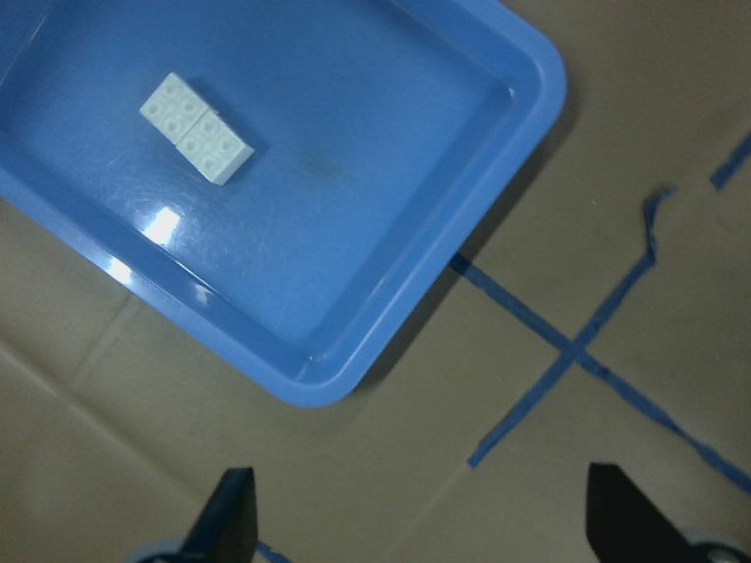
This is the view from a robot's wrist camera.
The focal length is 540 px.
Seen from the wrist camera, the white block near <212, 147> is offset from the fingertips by 11.5 cm to the left.
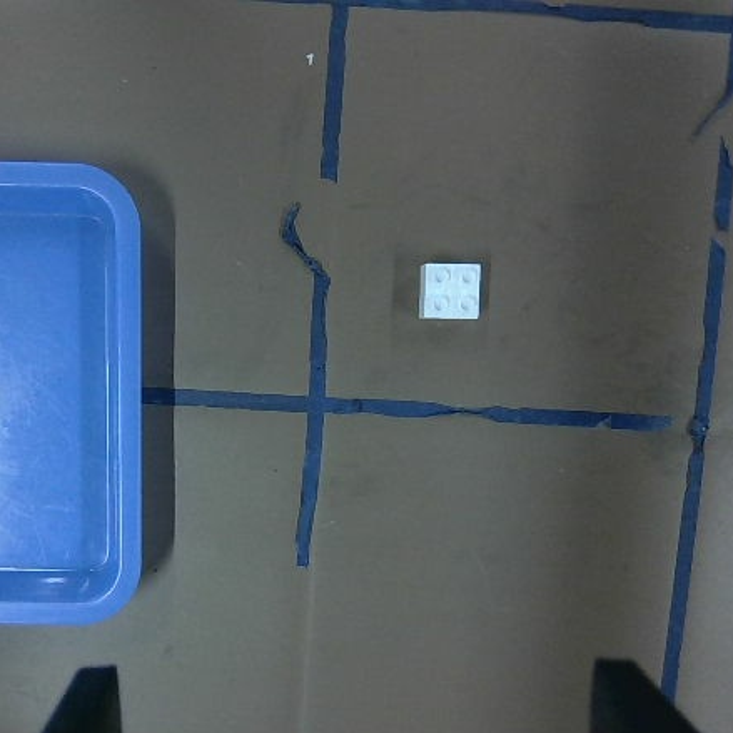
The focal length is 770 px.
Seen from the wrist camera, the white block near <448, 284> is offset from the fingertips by 7.7 cm to the right.
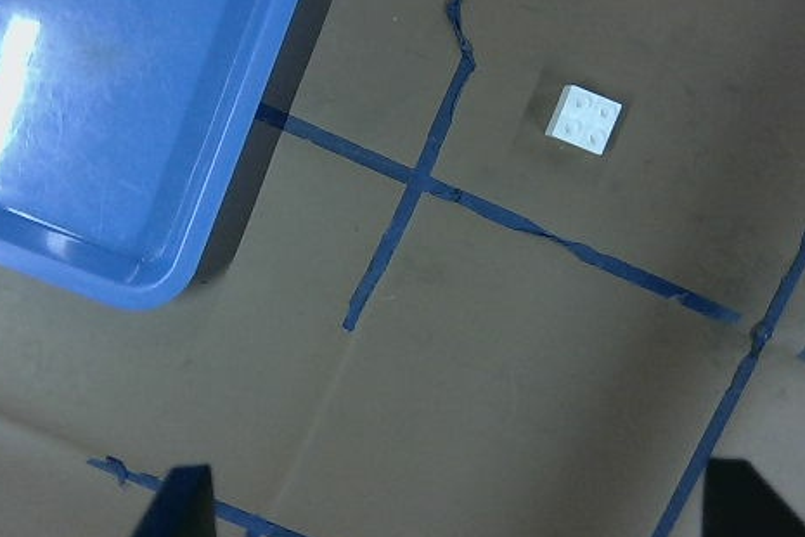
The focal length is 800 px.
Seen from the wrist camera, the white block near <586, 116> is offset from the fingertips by 9.8 cm to the right.
